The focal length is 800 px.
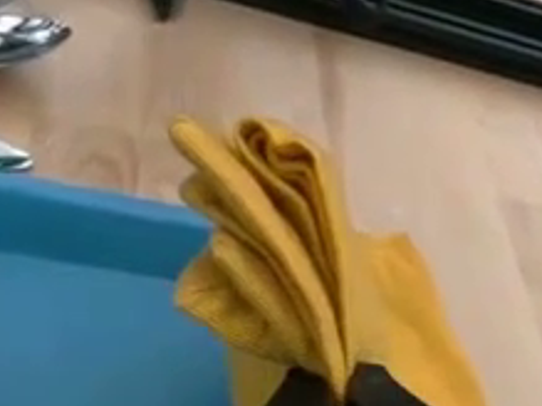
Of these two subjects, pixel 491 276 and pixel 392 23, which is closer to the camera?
pixel 491 276

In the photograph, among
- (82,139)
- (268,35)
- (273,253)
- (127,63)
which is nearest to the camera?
(273,253)

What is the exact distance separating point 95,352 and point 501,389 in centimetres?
16.8

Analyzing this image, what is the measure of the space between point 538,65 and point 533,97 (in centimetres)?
2.1

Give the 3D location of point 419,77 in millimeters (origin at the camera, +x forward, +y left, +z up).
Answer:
(471, -86, 72)

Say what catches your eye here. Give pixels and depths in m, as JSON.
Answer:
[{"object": "yellow cloth", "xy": [308, 283], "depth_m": 0.104}]

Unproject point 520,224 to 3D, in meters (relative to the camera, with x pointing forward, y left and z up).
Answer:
(0.409, -0.127, -0.011)

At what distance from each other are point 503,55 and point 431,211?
0.16m

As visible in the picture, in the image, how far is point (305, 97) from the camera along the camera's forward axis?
1.375ft

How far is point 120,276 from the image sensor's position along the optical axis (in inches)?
11.71

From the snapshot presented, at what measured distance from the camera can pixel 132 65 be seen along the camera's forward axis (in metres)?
0.39

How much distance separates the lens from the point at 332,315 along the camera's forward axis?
103 millimetres

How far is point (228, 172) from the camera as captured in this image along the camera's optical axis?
0.366 feet

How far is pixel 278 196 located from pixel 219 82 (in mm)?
299

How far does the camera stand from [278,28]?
0.46m

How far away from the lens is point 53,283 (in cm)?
28.5

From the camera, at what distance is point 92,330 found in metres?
0.28

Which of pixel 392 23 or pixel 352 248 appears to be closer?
pixel 352 248
